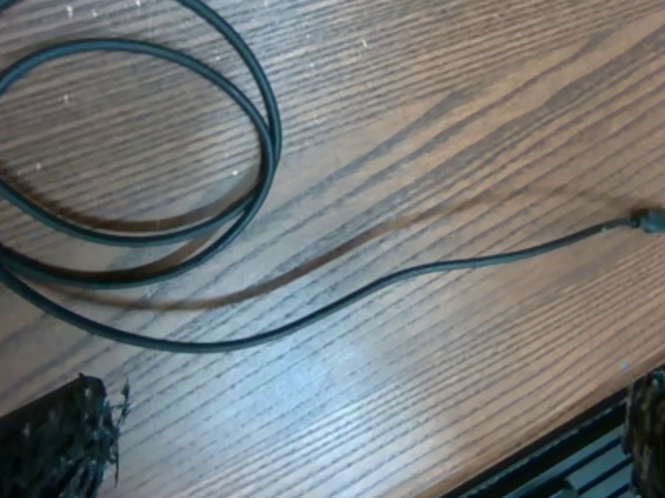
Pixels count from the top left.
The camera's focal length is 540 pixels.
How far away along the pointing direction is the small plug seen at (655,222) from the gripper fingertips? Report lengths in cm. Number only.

17.9

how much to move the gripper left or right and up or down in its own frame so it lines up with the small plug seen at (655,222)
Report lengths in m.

0.144 to the right; 0.053 down

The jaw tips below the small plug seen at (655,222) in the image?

yes

